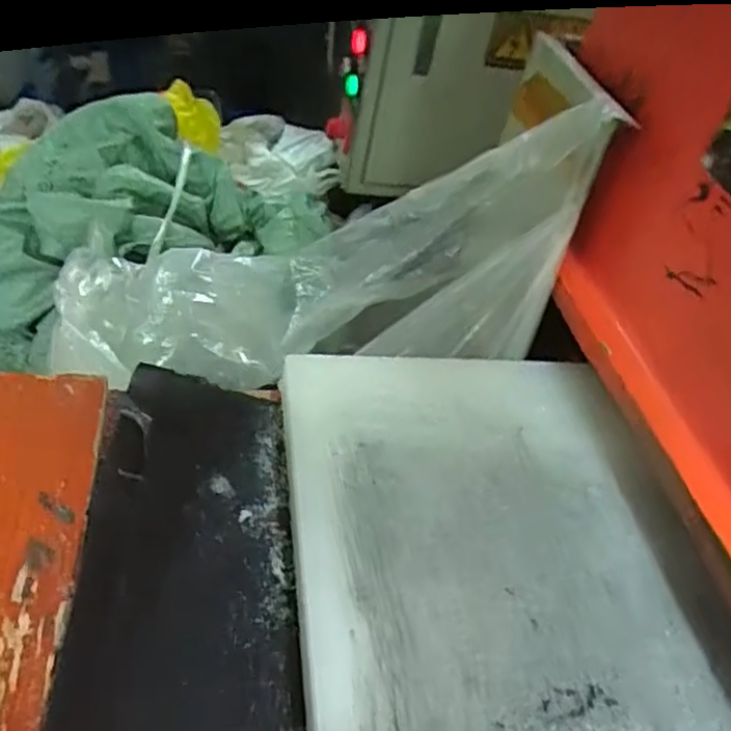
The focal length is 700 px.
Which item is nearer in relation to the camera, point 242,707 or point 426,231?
point 242,707

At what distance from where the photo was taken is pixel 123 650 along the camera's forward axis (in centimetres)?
40.0

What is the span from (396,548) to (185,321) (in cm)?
37.8

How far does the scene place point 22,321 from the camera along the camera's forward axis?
0.950 metres

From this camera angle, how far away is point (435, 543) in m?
0.455

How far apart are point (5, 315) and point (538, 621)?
82.4 centimetres

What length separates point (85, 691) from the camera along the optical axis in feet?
1.236

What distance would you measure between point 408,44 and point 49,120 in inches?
22.46

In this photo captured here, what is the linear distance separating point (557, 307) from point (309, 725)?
378mm

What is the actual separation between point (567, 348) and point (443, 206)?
6.37 inches

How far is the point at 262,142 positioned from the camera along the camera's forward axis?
120.5 centimetres

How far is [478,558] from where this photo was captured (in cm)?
45.3

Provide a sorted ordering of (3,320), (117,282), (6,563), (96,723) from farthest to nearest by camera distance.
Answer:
(3,320), (117,282), (6,563), (96,723)

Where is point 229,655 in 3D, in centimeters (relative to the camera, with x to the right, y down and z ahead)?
(-8.1, 17.4, 41.8)

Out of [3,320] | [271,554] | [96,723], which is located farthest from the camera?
[3,320]

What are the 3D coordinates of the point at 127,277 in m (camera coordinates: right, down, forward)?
(-0.254, -0.094, 0.743)

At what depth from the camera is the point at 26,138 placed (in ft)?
3.358

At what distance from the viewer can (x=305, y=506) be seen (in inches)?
18.27

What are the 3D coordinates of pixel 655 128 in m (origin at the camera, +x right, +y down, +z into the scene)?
(0.206, -0.168, 0.494)

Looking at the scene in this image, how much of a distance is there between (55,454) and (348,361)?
22.6 cm

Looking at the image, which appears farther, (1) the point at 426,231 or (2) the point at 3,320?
(2) the point at 3,320

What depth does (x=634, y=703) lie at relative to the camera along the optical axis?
40.5cm

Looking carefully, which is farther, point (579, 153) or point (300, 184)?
point (300, 184)
